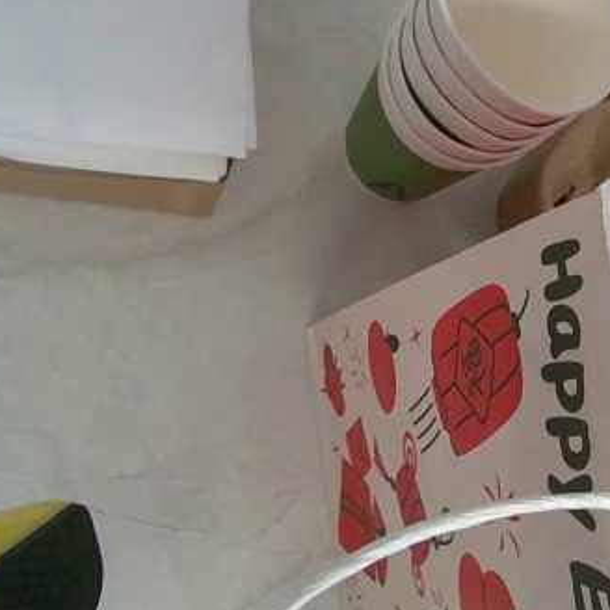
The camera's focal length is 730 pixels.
Would the white cup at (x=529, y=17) survive a crop that discards everything to the left of the gripper?
a: no b: yes
b: yes
If only the left half of the picture were kept, would the white cup be cropped out?
a: yes b: no
a: yes
